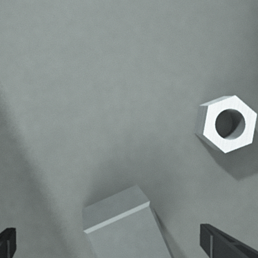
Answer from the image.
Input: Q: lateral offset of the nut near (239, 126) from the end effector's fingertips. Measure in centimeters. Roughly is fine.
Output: right by 7
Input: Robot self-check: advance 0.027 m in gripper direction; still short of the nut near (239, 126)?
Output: no
